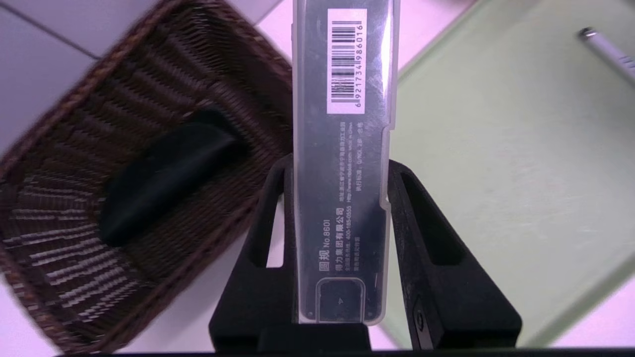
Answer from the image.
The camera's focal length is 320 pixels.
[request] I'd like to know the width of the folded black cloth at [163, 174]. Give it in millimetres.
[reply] I'd say 64 millimetres.
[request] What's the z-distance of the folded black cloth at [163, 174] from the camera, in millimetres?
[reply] Close to 316 millimetres.
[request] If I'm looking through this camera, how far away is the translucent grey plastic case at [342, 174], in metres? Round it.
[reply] It's roughly 0.09 metres from the lens.
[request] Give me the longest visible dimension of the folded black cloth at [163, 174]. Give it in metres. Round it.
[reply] It measures roughly 0.17 metres.
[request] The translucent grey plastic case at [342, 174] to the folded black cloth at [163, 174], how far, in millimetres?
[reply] Close to 274 millimetres.
